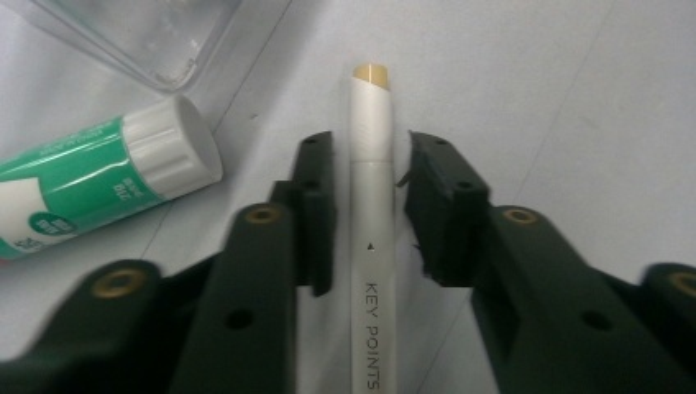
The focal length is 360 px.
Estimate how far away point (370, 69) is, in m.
0.10
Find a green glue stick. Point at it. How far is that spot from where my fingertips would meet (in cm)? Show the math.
Where the fingertips would meet: at (363, 181), depth ~ 10.8 cm
Green glue stick: at (99, 186), depth ~ 8.6 cm
Ahead = object depth - fingertip depth = 8.6 - 10.8 = -2.2 cm
Right of the fingertips ~ -6.5 cm
Down from the fingertips ~ 0.2 cm
Straight-line distance = sqrt(ahead**2 + right**2 + down**2) = sqrt((-2.2)**2 + (-6.5)**2 + 0.2**2) = 6.9 cm
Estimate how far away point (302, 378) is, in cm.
10.5
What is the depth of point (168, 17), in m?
0.11
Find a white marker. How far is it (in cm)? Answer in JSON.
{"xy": [371, 247], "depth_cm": 9.8}
